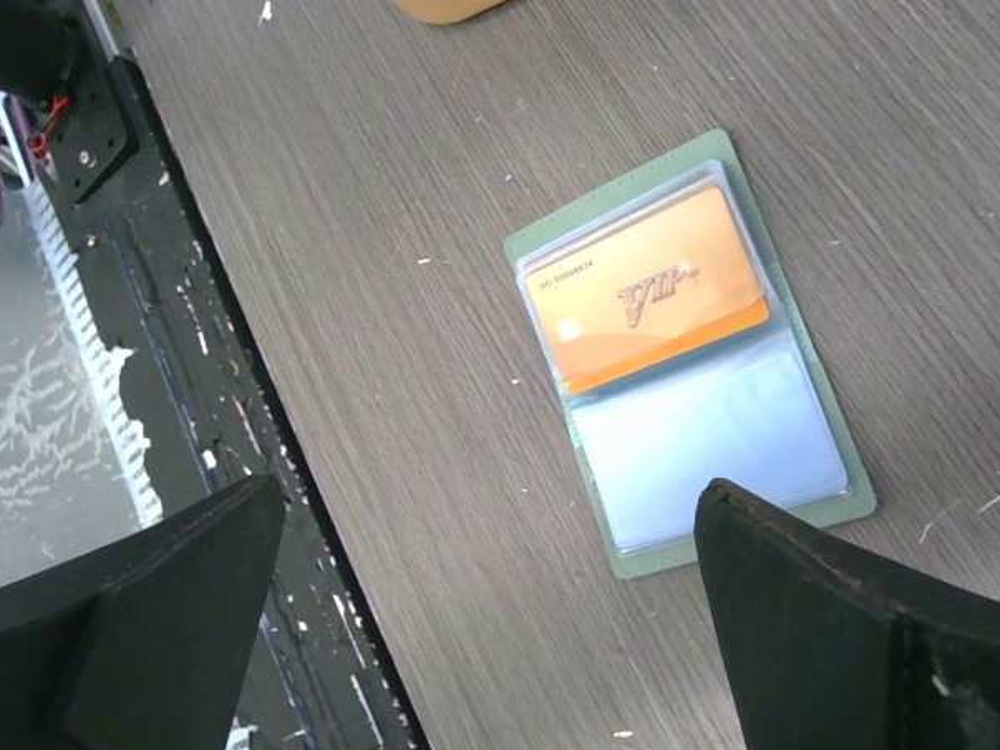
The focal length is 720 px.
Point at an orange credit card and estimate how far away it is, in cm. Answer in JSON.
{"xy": [654, 291], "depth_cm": 27.9}
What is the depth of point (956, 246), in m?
0.249
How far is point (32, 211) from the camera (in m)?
0.504
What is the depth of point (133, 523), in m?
0.444
